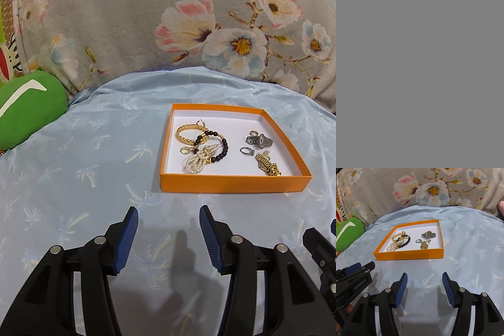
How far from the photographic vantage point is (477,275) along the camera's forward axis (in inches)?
5.23

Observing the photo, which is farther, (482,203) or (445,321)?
(482,203)

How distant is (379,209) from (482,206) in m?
0.741

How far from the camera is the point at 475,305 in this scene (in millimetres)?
55

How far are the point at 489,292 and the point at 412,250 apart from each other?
194 millimetres

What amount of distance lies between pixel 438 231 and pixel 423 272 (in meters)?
0.187

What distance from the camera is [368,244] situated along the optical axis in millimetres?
353

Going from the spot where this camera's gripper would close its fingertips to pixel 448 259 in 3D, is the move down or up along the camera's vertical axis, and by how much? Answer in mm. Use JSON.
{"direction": "up", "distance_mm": 24}

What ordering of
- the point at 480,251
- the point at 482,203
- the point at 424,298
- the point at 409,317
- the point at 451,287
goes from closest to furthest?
the point at 451,287 → the point at 409,317 → the point at 424,298 → the point at 480,251 → the point at 482,203

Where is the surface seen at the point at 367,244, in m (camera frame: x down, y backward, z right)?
(-0.040, -0.356, -0.280)

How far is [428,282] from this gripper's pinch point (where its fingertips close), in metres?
0.031

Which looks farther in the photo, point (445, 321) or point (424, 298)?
point (424, 298)

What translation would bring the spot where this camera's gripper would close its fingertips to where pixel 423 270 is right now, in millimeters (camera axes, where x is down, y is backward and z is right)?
(1, -49, -2)

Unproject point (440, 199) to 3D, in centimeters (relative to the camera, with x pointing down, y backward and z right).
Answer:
(-34.4, -42.8, 13.0)

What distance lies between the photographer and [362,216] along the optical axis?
503 mm

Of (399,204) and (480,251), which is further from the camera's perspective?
(399,204)

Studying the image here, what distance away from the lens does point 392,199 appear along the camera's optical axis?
434mm

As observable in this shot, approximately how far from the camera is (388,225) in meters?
0.459

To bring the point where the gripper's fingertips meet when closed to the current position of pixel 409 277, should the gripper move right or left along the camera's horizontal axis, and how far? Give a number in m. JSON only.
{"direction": "left", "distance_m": 0.033}

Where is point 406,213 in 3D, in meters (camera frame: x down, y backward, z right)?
(-0.232, -0.435, -0.082)

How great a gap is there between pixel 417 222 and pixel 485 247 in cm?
29.0

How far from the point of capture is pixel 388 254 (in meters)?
0.209

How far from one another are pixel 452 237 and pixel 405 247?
0.159m

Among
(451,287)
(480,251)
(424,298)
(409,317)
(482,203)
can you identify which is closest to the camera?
(451,287)

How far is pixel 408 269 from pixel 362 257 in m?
0.235

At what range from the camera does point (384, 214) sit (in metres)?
0.523

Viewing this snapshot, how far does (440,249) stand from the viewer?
0.178 meters
